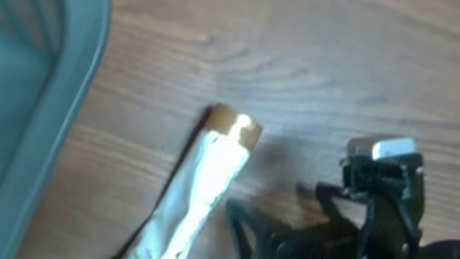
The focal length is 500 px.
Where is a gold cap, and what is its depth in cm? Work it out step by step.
Position in the image: (233, 123)
Opposite edges: (210, 113), (257, 138)
Apparent span = √((257 − 210)² + (138 − 113)²) = 53 px
Actual span ≈ 4.6 cm
Depth = focal length × actual span / apparent span = 500 × 4.6 / 53 = 43.4 cm
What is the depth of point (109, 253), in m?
0.442
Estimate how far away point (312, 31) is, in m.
0.493
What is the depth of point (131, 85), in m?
0.468
